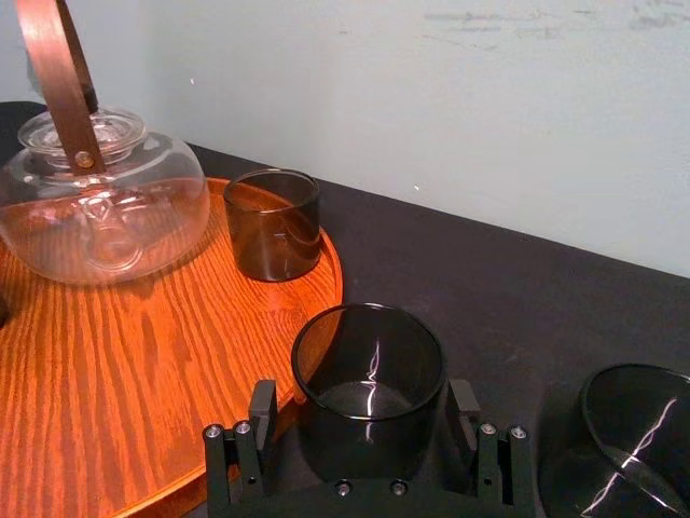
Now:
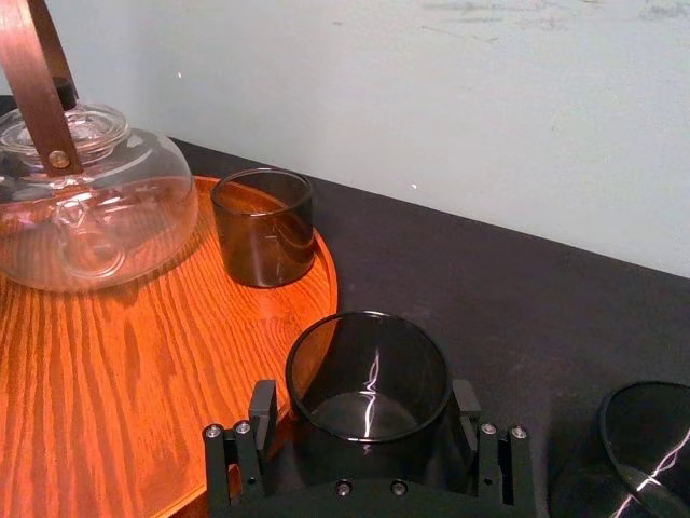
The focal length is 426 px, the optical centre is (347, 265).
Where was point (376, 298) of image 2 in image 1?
[379, 292]
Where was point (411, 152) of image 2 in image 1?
[413, 155]
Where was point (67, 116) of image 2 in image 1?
[91, 119]
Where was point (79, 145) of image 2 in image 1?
[101, 146]
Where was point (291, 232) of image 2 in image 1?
[298, 230]
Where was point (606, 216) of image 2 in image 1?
[600, 216]
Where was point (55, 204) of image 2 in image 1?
[77, 202]
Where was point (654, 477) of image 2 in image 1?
[635, 455]
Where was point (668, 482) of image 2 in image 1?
[648, 459]
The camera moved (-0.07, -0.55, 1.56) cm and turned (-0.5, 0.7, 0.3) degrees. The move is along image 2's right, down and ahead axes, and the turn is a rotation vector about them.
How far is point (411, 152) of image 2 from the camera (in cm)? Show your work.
Match in image 1: (413, 155)
Lens distortion: small
Without the rotation = (413, 155) rotated by (0.5, -0.7, -0.3) degrees = (407, 151)
Parallax in x = 407 - 411 = -4 px, too small to triangulate
Depth ~ 38.2 cm
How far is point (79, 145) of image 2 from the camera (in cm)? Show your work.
Match in image 1: (101, 146)
Lens distortion: small
Without the rotation = (101, 146) rotated by (0.5, -0.7, -0.3) degrees = (93, 142)
Parallax in x = 93 - 79 = 14 px
Pixels from centre = 93 - 347 = -254 px
Depth = (focal length * move right - pixels from centre * move ahead) / parallax = (426 * (-0.07) - (-254) * 1.56) / 14 = (-29.82 - (-396.24)) / 14 = 366.42 / 14 = 26.2 cm
